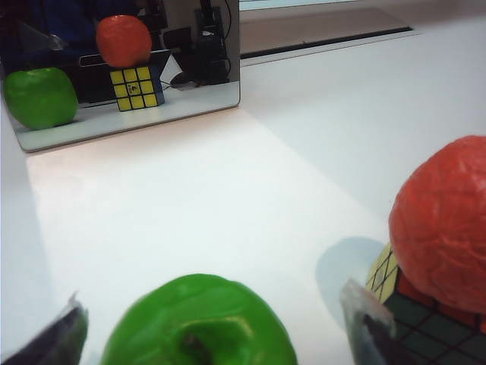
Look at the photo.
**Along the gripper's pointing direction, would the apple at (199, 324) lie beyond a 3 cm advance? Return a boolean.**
false

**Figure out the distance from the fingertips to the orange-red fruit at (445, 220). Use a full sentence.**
From the end effector fingertips to the orange-red fruit at (445, 220) it is 4 in.

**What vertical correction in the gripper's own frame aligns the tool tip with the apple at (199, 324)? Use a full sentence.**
The gripper's vertical error to the apple at (199, 324), expressed in its own frame, is 1 in down.

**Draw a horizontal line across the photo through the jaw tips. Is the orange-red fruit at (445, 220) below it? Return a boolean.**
False.

